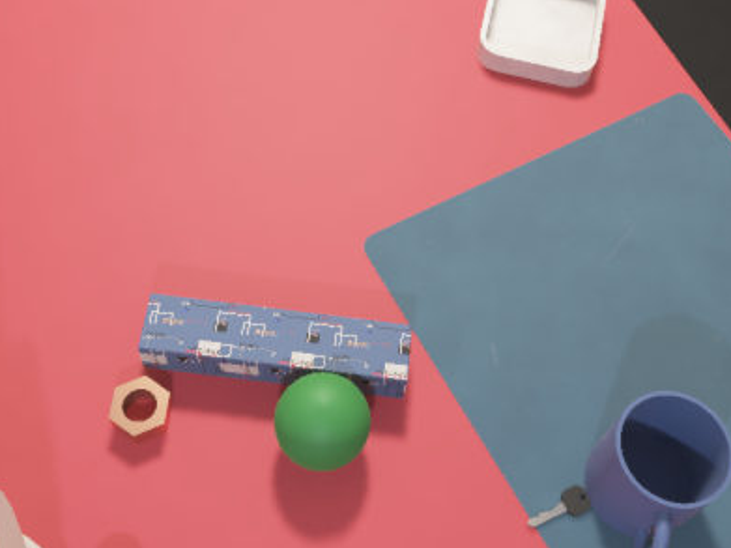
Who's closer to the camera, pixel (574,83) or the box at (273,345)? Tell me briefly. -> The box at (273,345), by the look of it.
distance camera the nut at (137,393)
[cm] No need to be exact. Tell me briefly. -> Around 74 cm.
Is pixel (703,487) less than 100 cm from the camera? -> Yes.
depth check: pixel (389,331) beyond the tray at (543,25)? -> No.
What's the depth of the key at (565,505) in this frame? [cm] No need to be exact. Answer in a sentence. -> The key at (565,505) sits about 73 cm away.
What's the depth of pixel (425,208) in this frame? [cm] No need to be exact. Answer in a sentence. -> I'd estimate 84 cm.
From the camera's point of view, which is nearer: pixel (436,159) or pixel (625,507)? Answer in a sentence. -> That would be pixel (625,507).
i need the depth for pixel (612,472)
[cm] No need to be exact. Tell me briefly. -> Roughly 68 cm.
